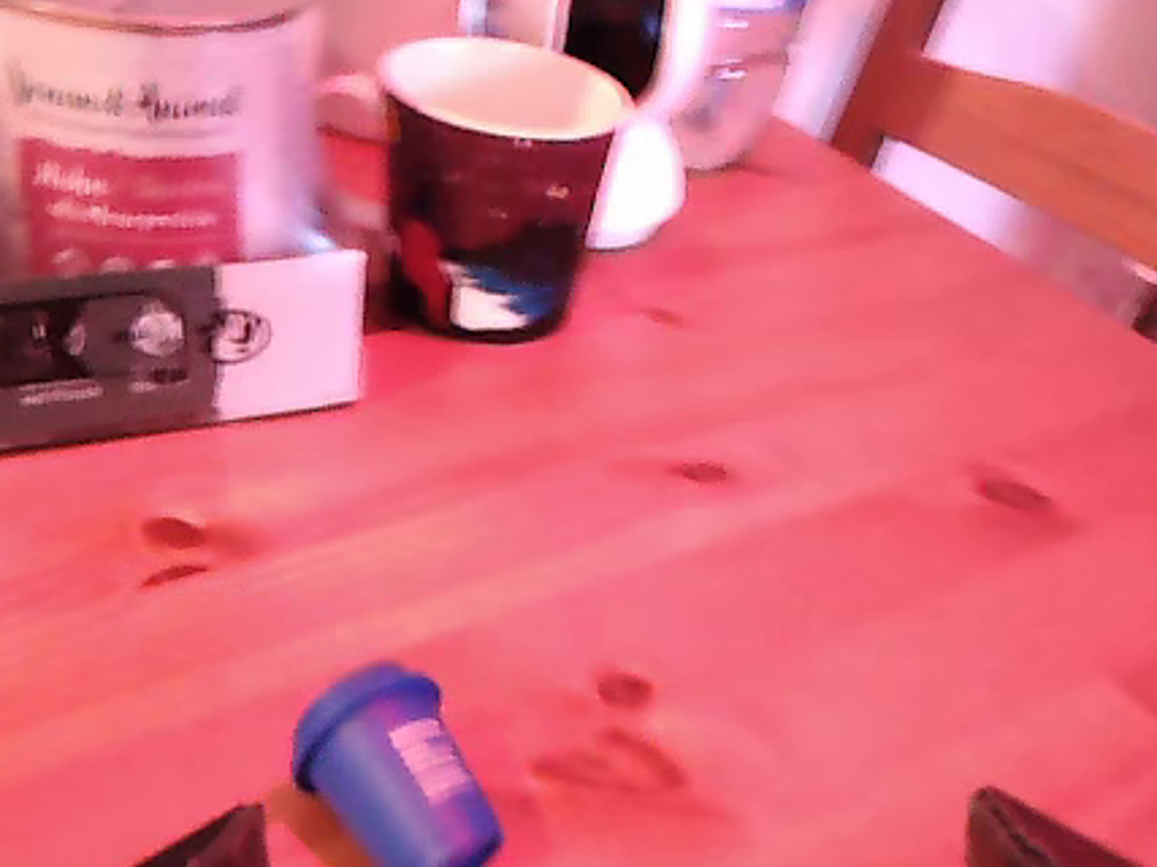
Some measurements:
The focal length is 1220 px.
Prompt: Discarding the one that sits higher in the picture, which of the glossy blue tapered coffee capsule seen at (375,749) or the dark glossy mug is kept?
Response: The glossy blue tapered coffee capsule

Prompt: Would the glossy blue tapered coffee capsule seen at (375,749) lead if the dark glossy mug and the glossy blue tapered coffee capsule seen at (375,749) got reeled in toward the camera together?
Response: Yes

Prompt: After exchanging the positions of the dark glossy mug and the glossy blue tapered coffee capsule seen at (375,749), would the camera see the glossy blue tapered coffee capsule seen at (375,749) as the nearer of the two?
Response: No

Prompt: Which would be more likely to stick out past the edges of a small coaster if placed on it, the glossy blue tapered coffee capsule seen at (375,749) or the dark glossy mug?
Response: The dark glossy mug

Prompt: If only a small patch of counter is free, is the dark glossy mug the better one to put there rather than the glossy blue tapered coffee capsule seen at (375,749)?
Response: No

Prompt: Suppose a sheet of paper hides the photo's right half. Would most of the glossy blue tapered coffee capsule seen at (375,749) be hidden?
Response: No

